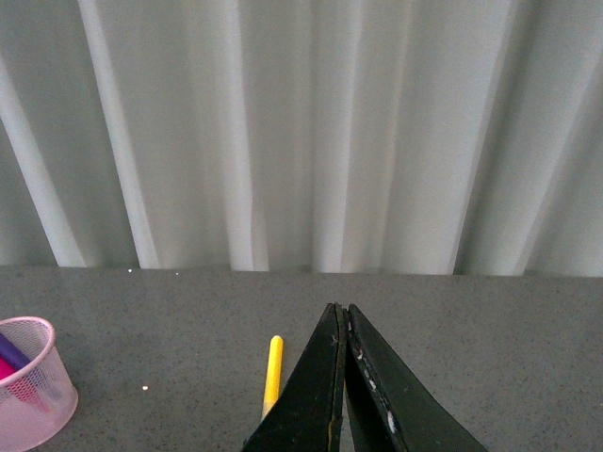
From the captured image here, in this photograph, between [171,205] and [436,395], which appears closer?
[436,395]

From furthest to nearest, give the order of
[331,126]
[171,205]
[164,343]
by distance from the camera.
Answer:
[171,205] → [331,126] → [164,343]

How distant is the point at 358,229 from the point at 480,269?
0.765 feet

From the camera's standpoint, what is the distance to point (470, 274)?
664 mm

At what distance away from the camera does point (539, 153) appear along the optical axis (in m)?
0.516

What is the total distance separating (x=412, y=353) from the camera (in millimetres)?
472

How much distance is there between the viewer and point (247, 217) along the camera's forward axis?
1.917 feet

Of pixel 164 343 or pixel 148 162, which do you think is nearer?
pixel 164 343

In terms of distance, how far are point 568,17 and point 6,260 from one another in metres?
0.912

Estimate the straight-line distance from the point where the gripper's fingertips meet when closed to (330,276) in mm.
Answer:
528

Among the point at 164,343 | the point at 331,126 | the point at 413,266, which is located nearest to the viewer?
the point at 164,343

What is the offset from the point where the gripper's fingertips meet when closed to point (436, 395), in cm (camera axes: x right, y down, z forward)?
(14.2, 16.2, 31.6)

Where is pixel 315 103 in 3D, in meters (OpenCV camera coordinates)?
(0.019, -0.180, 0.527)

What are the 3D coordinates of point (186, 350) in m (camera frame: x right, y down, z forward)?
(-0.146, 0.152, 0.472)

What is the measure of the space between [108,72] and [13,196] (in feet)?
0.998

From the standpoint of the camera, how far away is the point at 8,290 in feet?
1.900

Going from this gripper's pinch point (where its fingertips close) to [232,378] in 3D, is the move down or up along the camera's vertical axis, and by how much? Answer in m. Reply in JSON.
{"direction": "down", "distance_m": 0.149}

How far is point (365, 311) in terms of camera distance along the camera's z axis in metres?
0.544

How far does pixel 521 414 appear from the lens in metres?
0.396

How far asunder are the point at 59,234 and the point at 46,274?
7.9 cm

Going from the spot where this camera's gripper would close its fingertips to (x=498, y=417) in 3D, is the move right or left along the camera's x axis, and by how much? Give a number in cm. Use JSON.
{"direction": "right", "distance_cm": 20.1}

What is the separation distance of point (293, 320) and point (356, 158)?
24.7 centimetres

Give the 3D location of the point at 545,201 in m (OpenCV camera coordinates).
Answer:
(0.362, -0.044, 0.552)

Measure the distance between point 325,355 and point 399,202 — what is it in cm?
54.8

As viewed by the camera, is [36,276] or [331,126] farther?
[36,276]

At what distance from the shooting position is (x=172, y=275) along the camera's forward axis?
24.30 inches

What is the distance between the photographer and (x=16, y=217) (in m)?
0.625
